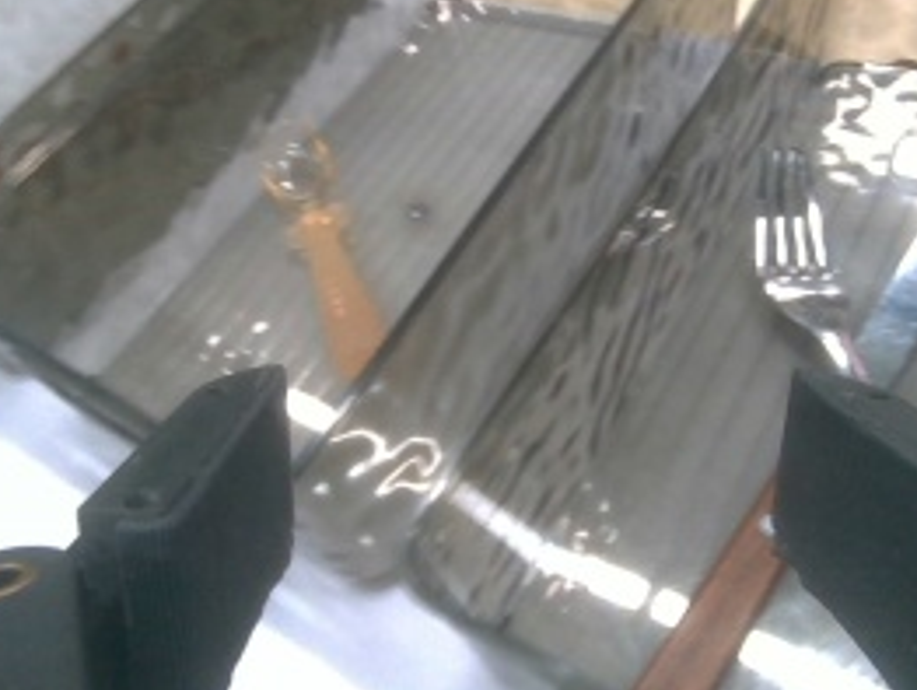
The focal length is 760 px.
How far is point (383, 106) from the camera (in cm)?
33.5
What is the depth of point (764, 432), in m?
0.216
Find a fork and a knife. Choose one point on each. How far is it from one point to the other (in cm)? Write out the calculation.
Fork: at (803, 288), depth ≈ 23.9 cm
Knife: at (673, 688), depth ≈ 18.4 cm
Gap in the image plane ≈ 11.7 cm
Depth gap = 23.9 − 18.4 = 5.5 cm
Total distance = √(gap in the image plane² + depth gap²) = √(11.7² + 5.5²) = 12.9 cm
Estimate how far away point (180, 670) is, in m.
0.066
